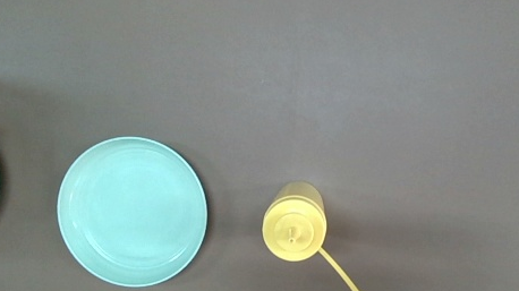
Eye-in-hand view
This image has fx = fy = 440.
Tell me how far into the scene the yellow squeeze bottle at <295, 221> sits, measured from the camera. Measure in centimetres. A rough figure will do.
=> Approximately 42 centimetres.
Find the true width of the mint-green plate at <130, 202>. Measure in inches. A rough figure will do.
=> Approximately 8 inches.
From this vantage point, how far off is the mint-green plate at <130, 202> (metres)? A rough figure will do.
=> Approximately 0.59 metres.
